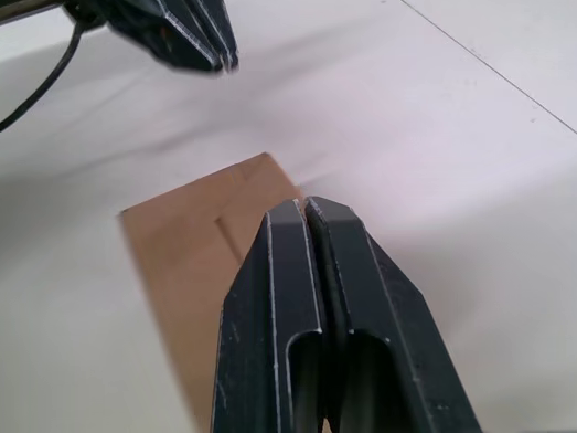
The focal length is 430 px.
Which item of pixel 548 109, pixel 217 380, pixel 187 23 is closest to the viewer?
pixel 217 380

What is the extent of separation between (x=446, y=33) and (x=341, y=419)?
34.2 centimetres

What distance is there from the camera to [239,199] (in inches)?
5.81

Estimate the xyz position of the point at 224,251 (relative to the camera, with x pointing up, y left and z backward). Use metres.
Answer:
(-0.011, 0.021, -0.138)

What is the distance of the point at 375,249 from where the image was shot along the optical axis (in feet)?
0.25

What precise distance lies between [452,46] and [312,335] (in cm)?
31.6

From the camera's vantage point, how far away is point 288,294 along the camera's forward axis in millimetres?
65

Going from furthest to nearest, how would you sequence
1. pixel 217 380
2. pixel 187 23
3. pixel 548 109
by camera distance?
1. pixel 548 109
2. pixel 187 23
3. pixel 217 380

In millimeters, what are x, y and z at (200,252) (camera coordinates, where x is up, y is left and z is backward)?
(-11, 29, -138)

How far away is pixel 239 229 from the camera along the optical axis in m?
0.14

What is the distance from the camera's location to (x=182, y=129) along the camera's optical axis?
285 mm

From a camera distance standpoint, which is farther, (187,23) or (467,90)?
(467,90)

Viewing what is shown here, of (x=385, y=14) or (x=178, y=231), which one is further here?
(x=385, y=14)

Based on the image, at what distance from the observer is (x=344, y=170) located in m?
0.25

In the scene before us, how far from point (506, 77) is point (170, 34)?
10.41 inches

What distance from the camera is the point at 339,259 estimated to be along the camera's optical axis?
70 mm

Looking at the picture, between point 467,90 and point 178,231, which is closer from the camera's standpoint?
point 178,231

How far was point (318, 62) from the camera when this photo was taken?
31.5 cm

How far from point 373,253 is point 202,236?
0.263 feet

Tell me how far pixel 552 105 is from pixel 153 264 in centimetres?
27.0

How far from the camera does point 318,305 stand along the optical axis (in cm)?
6.5

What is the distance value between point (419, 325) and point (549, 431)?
142 mm

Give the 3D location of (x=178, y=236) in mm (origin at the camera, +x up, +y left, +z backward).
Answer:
(-7, 37, -143)
